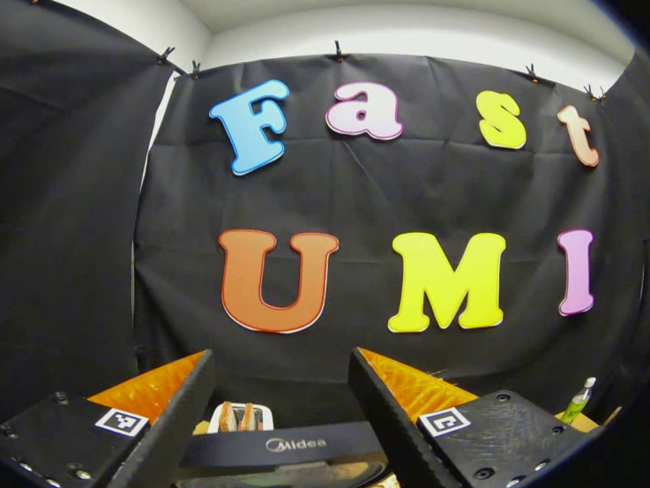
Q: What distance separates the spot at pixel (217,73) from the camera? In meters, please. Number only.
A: 0.696
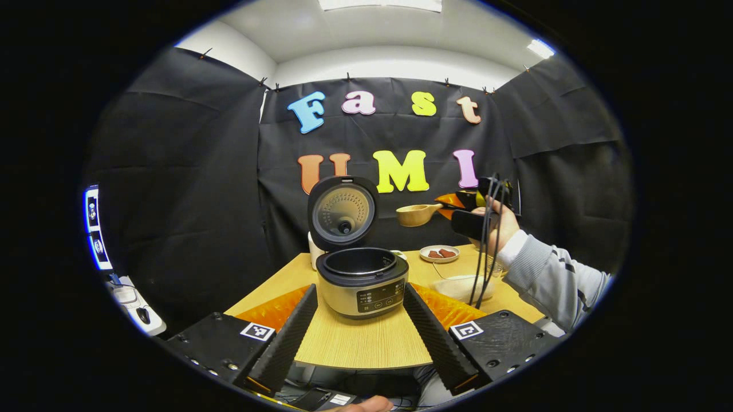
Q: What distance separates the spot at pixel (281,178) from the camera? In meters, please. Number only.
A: 1.073
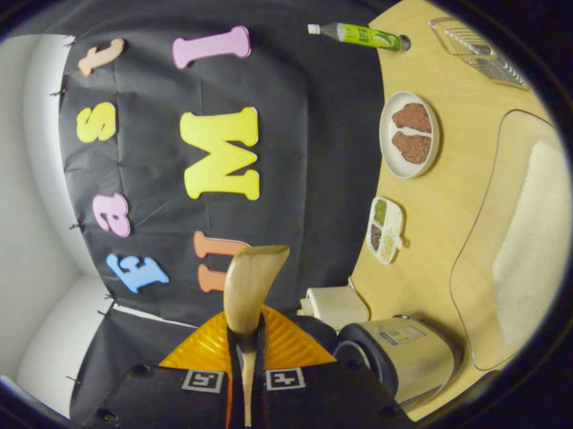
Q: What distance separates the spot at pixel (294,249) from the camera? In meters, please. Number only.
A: 0.825
